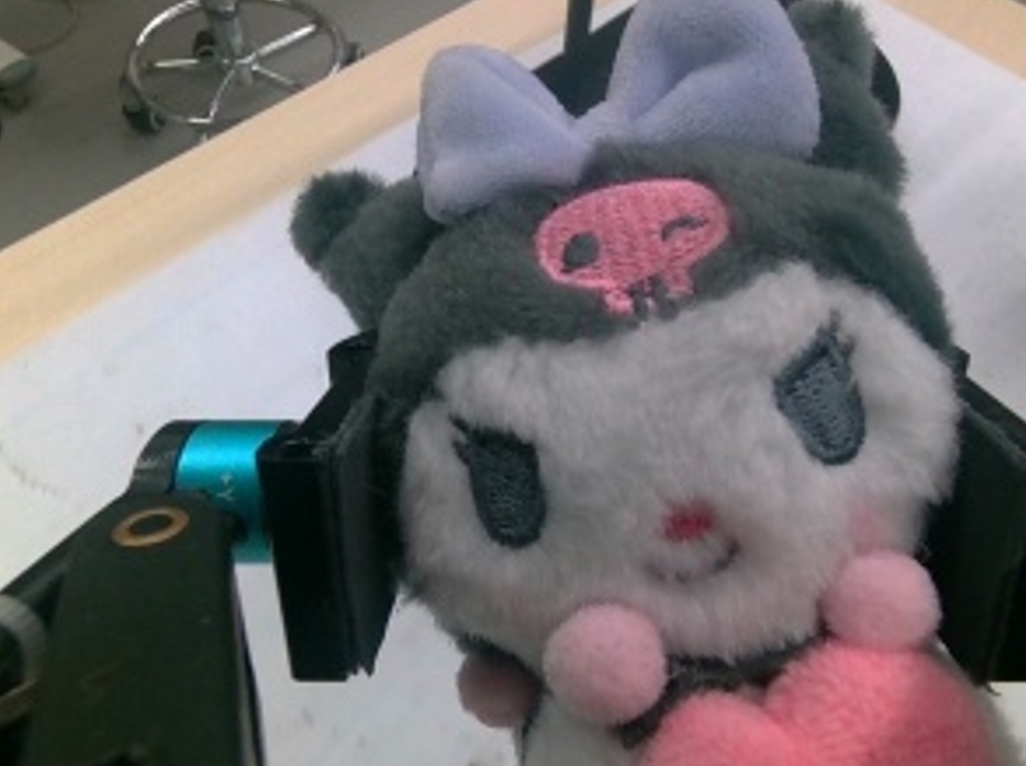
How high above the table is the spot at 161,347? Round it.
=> Relative to the table, the height of the spot at 161,347 is 0 cm.
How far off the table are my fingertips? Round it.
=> The fingertips are 18 cm off the table.
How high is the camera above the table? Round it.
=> The camera is 27 cm above the table.
